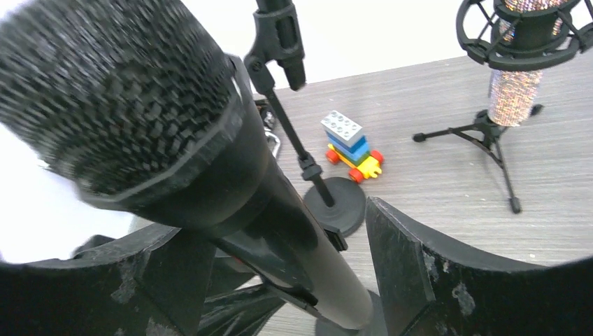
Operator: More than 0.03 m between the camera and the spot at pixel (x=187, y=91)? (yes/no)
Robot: yes
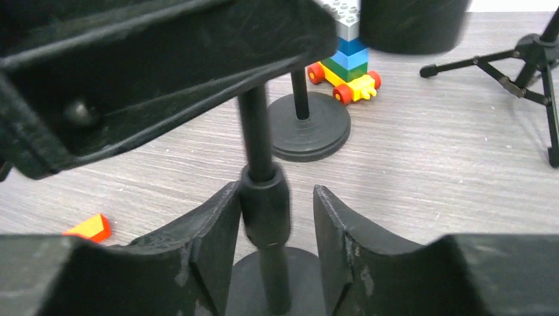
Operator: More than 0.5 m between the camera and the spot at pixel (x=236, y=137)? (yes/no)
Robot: no
